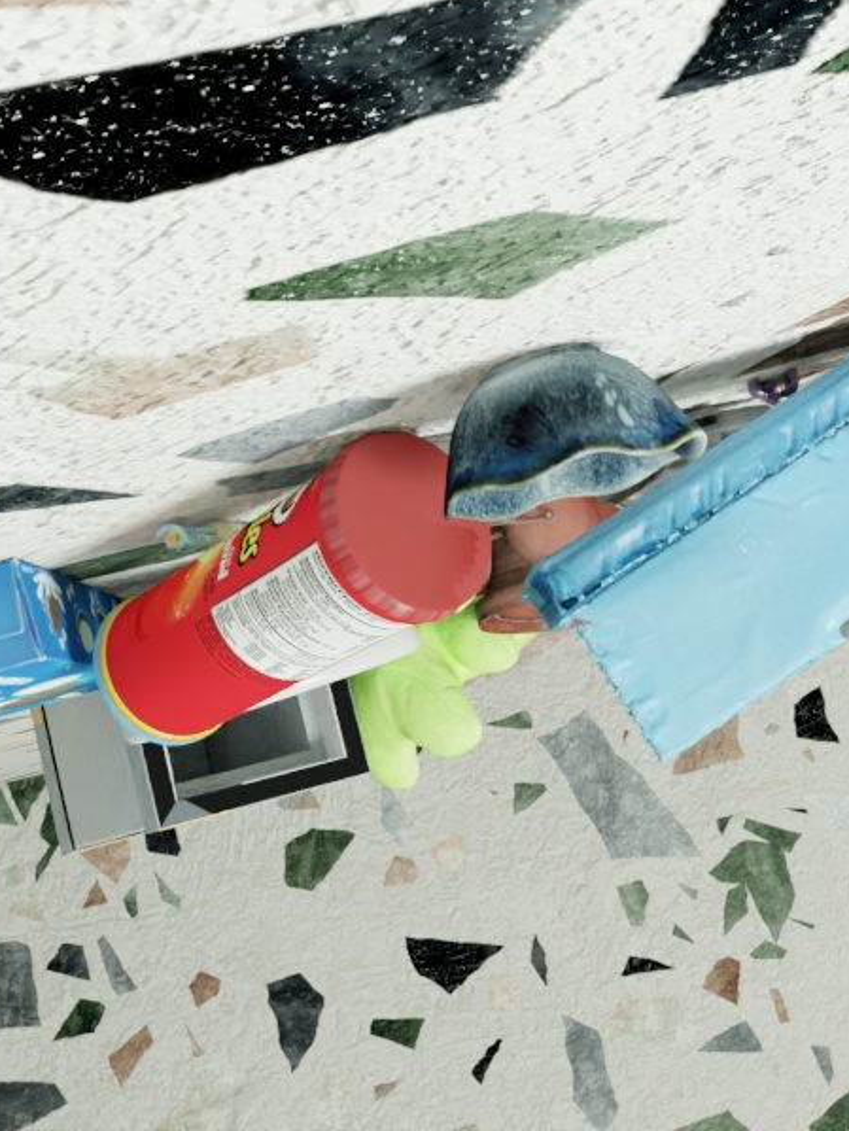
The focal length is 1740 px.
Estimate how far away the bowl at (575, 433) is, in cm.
69.9
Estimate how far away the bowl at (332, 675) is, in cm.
100.2
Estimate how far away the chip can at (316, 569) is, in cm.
81.3
